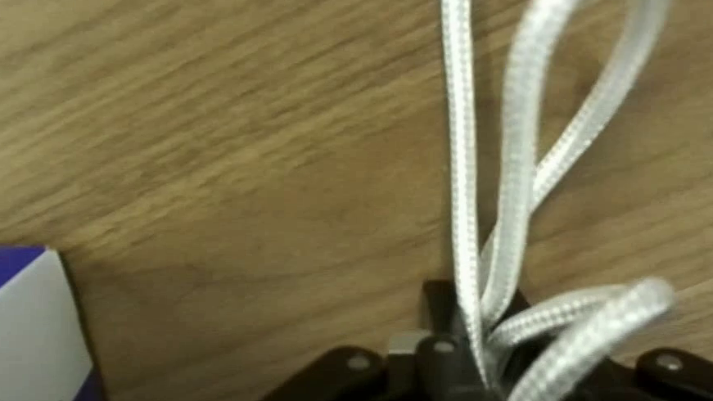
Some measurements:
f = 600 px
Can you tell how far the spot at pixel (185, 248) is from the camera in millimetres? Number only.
168
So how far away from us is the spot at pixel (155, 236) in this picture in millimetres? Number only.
167
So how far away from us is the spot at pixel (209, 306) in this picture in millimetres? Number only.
174
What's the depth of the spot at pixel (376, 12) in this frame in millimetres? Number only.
144
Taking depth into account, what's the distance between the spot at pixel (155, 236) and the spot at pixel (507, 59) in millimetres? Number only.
104
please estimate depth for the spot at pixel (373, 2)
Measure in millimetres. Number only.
143
